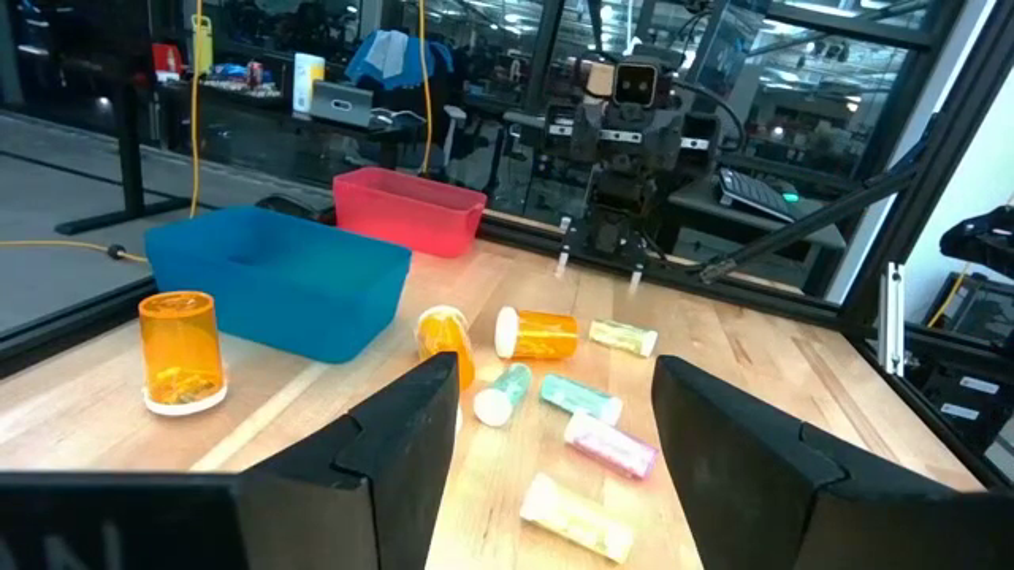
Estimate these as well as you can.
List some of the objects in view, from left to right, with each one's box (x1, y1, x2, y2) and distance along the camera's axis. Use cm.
1. yellow bottle: [139, 291, 227, 415]; 31.2 cm
2. blue plastic bin: [146, 206, 410, 363]; 37.7 cm
3. red plastic bin: [333, 168, 486, 258]; 65.0 cm
4. blue cloth: [345, 32, 453, 90]; 241.8 cm
5. orange pill bottle: [494, 307, 578, 359]; 45.5 cm
6. yellow bottle: [521, 473, 634, 564]; 30.3 cm
7. pink vial: [564, 412, 658, 480]; 35.4 cm
8. yellow bottle: [589, 320, 658, 358]; 54.0 cm
9. black keyboard: [719, 168, 795, 223]; 116.3 cm

